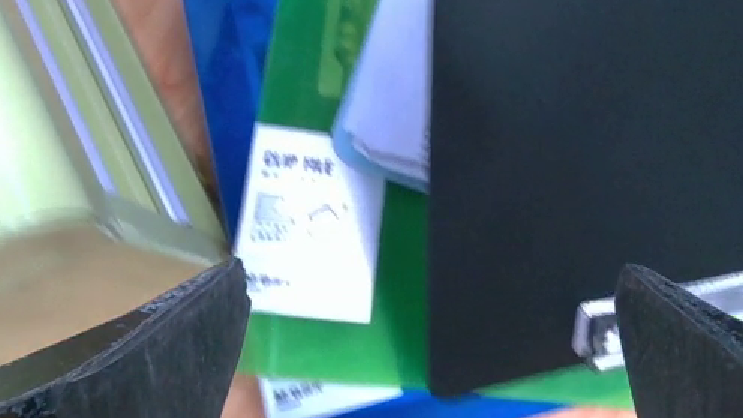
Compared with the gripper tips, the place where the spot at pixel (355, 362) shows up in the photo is lower.
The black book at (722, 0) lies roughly 119 mm from the fingertips.
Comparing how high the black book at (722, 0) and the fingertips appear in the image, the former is higher.
